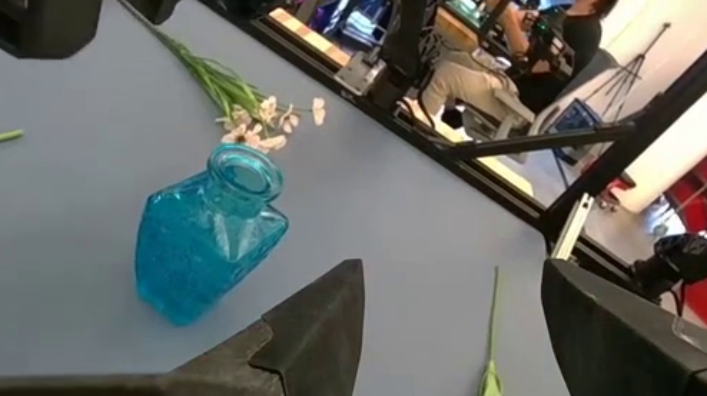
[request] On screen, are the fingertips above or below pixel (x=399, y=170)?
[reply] Below.
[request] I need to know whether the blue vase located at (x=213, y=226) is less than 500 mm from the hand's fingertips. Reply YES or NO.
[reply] YES.
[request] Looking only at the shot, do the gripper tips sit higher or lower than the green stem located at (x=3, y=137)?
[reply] Lower.
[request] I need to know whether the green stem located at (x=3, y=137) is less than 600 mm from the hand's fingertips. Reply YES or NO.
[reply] YES.
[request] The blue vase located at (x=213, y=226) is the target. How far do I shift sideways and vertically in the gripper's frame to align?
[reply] Left: 125 mm / down: 50 mm.
